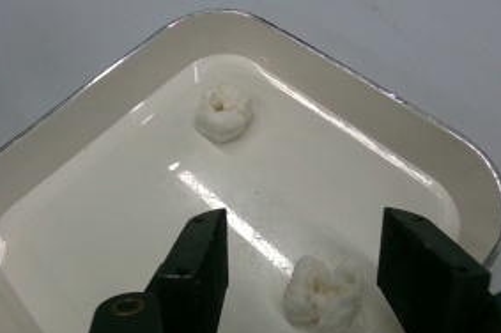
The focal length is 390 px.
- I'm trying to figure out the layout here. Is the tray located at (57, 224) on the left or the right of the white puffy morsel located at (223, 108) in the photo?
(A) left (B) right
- (A)
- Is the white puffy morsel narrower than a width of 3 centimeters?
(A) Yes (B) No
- (A)
